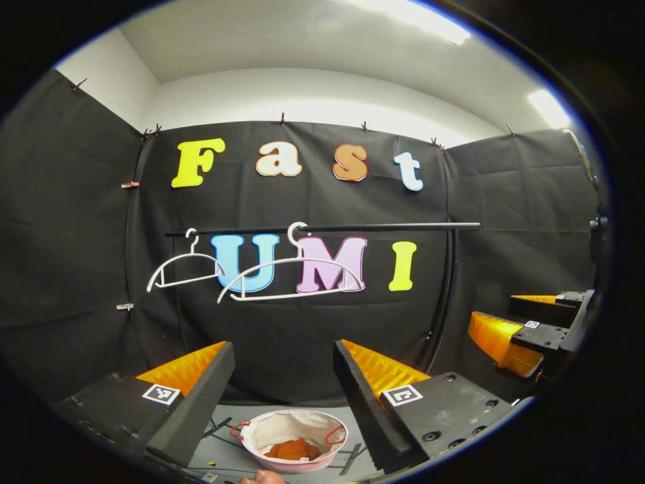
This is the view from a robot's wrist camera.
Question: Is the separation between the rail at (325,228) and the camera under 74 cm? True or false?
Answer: true

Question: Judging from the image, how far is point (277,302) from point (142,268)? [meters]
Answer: about 0.773 m

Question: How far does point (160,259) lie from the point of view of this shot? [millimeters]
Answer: about 900 mm

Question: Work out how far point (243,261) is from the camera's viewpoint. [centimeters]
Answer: about 100.2 cm

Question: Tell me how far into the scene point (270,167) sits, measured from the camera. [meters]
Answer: about 1.073 m

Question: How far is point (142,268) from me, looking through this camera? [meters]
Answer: about 0.842 m

